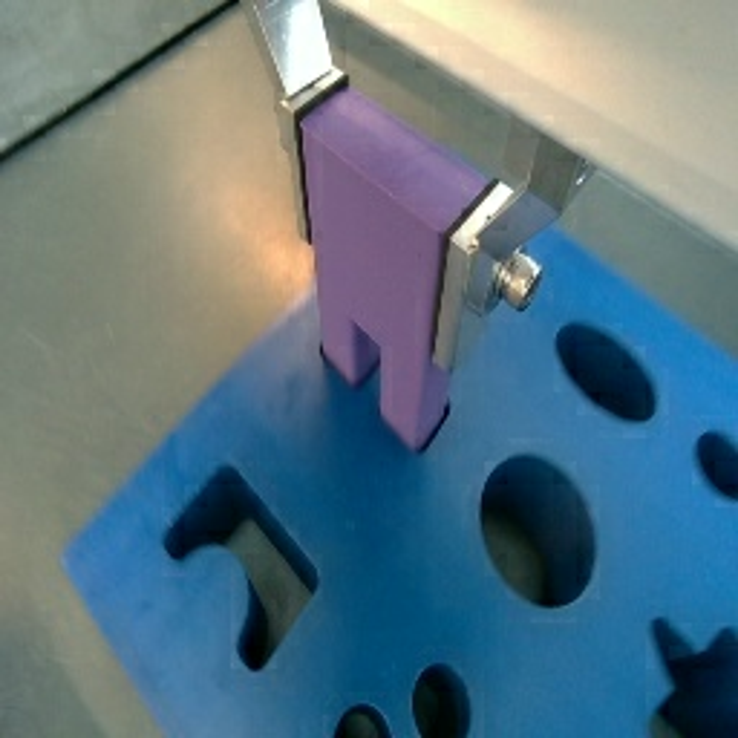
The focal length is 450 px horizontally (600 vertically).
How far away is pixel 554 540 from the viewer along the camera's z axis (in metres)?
0.192

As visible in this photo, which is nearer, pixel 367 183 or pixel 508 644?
pixel 367 183

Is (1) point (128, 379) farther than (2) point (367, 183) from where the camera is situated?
Yes

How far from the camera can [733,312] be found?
276 mm

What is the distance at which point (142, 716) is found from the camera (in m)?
0.178

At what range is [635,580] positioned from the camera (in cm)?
15.8

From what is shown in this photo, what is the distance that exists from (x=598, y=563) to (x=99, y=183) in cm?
33.0

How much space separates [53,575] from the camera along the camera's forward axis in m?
0.198

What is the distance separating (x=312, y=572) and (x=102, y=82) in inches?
13.17

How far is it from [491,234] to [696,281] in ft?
0.858

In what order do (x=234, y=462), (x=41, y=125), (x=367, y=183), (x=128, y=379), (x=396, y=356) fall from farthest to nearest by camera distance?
(x=41, y=125)
(x=128, y=379)
(x=234, y=462)
(x=396, y=356)
(x=367, y=183)

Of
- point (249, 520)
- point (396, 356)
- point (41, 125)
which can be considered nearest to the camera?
point (396, 356)

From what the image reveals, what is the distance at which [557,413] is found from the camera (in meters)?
0.185

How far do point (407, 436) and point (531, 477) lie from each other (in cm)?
5.8

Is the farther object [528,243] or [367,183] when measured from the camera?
[528,243]

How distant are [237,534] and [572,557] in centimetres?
14.3

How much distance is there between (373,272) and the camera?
0.434ft

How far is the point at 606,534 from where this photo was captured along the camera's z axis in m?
0.165

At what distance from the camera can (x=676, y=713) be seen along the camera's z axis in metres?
0.179

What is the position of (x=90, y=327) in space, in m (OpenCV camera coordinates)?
(-0.153, -0.018, 0.253)

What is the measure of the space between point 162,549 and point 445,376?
108 millimetres

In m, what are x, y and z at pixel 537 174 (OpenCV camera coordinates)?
(0.038, -0.032, 0.097)

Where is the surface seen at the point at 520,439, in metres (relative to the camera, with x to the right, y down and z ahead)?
(0.064, 0.021, 0.179)
